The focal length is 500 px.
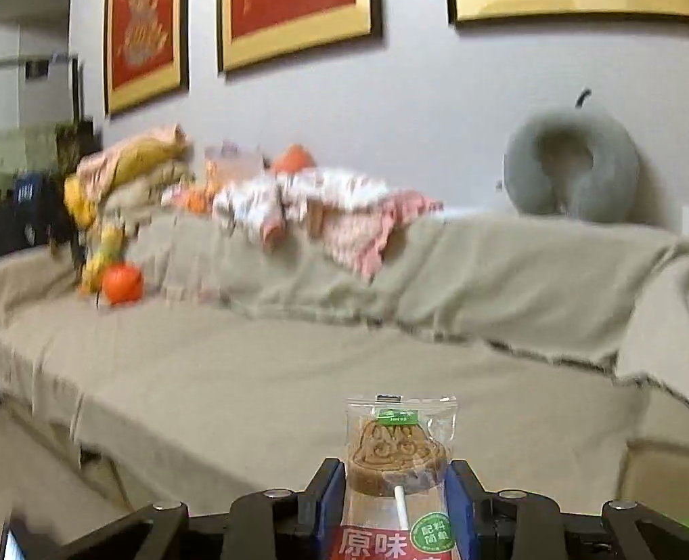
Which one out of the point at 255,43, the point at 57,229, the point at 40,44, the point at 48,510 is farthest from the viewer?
the point at 40,44

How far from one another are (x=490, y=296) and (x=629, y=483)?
0.735m

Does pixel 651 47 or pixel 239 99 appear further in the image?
pixel 239 99

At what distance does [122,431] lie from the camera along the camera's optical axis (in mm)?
992

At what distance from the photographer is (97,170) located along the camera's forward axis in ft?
6.368

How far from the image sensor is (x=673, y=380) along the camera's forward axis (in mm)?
451

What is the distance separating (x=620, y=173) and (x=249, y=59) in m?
1.313

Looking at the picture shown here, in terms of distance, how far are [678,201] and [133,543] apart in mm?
1298

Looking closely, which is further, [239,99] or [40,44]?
[40,44]

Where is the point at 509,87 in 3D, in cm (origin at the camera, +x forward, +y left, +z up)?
(122.4, -42.2, 52.3)

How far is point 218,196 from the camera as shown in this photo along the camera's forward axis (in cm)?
158.3

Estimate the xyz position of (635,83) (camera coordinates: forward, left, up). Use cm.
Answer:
(102.8, -68.9, 51.1)

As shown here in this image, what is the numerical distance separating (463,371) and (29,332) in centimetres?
150.9

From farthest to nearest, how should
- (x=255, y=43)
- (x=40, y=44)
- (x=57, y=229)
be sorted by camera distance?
(x=40, y=44) → (x=57, y=229) → (x=255, y=43)

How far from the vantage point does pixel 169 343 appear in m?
1.299

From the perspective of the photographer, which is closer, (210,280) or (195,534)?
(195,534)

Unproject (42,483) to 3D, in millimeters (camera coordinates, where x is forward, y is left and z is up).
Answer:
(1408, 1059, -647)

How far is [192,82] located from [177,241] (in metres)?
0.697

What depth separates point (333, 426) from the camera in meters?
0.828

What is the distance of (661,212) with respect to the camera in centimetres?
106.0

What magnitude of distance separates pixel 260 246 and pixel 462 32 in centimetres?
85.9

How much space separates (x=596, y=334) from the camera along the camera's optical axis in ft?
3.186

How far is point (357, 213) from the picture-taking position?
4.241 ft
